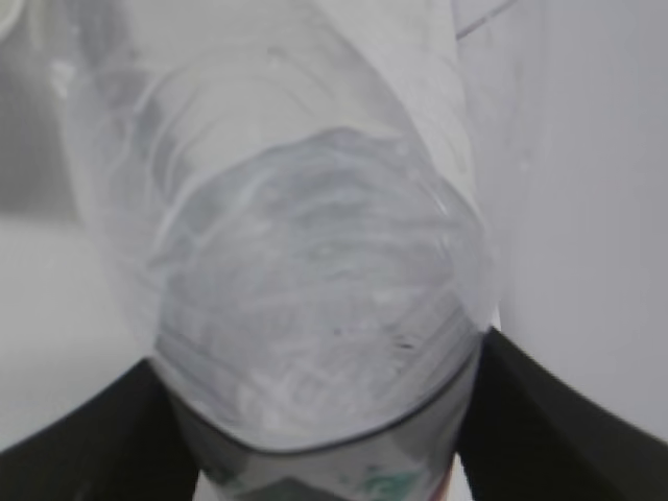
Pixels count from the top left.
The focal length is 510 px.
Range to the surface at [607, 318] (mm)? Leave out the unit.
390
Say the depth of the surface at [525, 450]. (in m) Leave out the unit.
0.076
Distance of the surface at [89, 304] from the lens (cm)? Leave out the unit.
22.8
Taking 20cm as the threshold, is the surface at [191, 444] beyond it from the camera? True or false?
False
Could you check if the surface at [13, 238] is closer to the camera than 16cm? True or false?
False
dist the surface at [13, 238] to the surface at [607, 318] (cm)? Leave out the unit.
38.7
